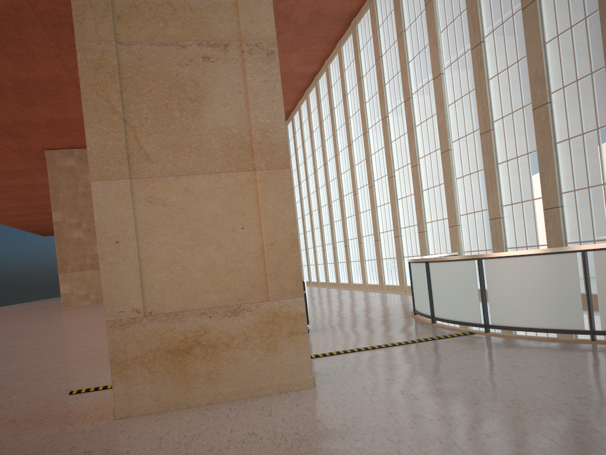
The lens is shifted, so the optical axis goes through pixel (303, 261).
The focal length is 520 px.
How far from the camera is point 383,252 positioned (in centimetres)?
3351

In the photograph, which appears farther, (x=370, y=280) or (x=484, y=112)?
(x=370, y=280)

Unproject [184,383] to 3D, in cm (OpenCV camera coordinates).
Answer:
(-179, 183, 793)

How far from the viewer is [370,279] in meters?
36.2

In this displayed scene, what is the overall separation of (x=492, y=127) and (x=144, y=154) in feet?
54.6

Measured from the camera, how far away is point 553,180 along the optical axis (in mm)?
17645

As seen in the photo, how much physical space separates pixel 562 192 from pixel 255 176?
1316 centimetres

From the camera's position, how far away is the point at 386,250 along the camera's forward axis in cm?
3292

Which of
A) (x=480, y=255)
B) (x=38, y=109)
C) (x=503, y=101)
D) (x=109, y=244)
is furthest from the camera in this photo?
(x=38, y=109)

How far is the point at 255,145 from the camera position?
8274 millimetres

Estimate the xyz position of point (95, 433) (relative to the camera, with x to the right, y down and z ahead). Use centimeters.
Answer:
(-281, 232, 709)

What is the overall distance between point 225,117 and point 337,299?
61.5 ft

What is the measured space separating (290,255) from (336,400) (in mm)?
2368

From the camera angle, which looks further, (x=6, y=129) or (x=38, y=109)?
(x=6, y=129)

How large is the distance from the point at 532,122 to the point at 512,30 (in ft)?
11.7

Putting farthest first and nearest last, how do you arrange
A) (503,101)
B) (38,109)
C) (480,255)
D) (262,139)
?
(38,109) > (503,101) > (480,255) > (262,139)

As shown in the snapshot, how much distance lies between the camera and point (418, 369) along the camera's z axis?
880cm

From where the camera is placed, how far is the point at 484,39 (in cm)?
2075

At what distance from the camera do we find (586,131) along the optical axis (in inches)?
638

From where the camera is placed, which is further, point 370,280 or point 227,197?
point 370,280

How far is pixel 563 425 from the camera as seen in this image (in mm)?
5523

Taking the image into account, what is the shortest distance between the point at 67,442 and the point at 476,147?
19881mm

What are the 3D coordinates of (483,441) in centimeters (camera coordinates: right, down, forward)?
(183, 182, 531)
